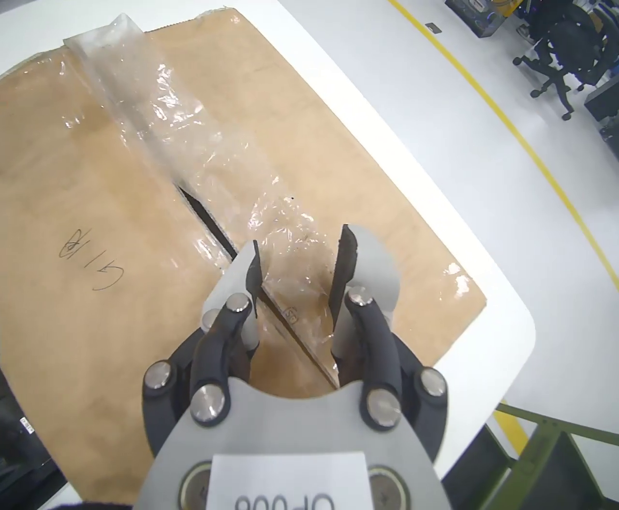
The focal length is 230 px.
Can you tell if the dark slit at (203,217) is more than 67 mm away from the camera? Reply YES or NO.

YES

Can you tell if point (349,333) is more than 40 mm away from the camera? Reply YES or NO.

YES

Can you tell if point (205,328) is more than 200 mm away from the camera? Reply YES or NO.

NO

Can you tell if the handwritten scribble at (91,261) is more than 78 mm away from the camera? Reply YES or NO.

YES

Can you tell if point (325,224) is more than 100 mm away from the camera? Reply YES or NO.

YES

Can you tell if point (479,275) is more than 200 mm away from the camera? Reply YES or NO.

YES

